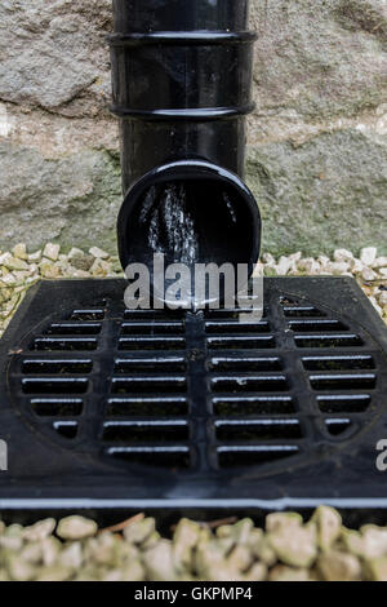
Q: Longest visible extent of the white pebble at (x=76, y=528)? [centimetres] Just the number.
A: 1.8
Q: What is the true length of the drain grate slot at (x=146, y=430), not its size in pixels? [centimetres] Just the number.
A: 4.2
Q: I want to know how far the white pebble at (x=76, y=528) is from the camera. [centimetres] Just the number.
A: 45.1
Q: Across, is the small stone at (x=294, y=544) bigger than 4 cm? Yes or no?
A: No
